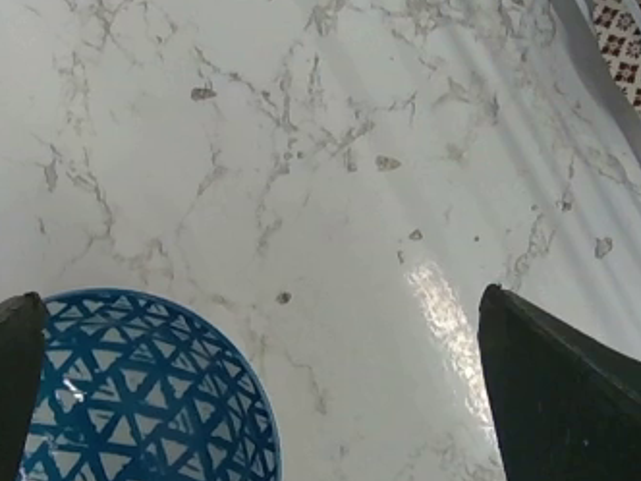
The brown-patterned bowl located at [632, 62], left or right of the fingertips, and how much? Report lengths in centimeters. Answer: 15.0 cm right
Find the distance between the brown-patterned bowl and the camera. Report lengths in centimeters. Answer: 30.6 cm
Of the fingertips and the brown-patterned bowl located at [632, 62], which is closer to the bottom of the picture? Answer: the fingertips
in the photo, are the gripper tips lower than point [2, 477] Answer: no
